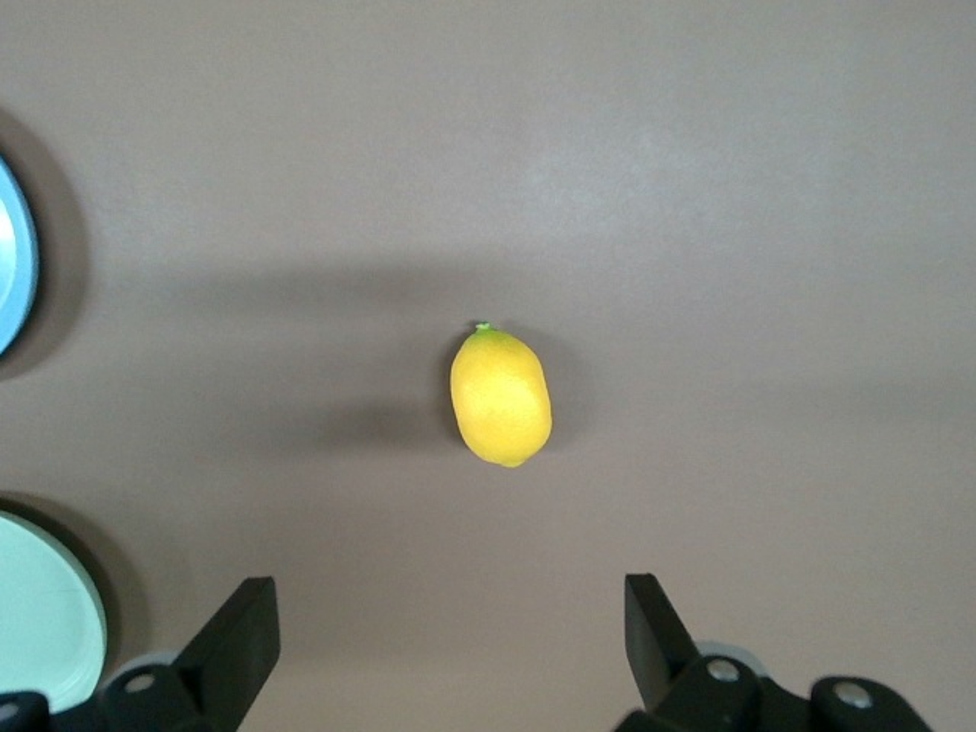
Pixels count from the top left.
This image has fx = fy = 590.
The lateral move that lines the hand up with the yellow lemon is 1.7 centimeters to the right.
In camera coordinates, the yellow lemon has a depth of 34.4 centimeters.
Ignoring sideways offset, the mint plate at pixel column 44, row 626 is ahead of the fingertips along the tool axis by 26.0 centimeters.
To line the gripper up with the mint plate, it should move 32.1 centimeters to the left and 16.4 centimeters down.
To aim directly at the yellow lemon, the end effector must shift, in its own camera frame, up.
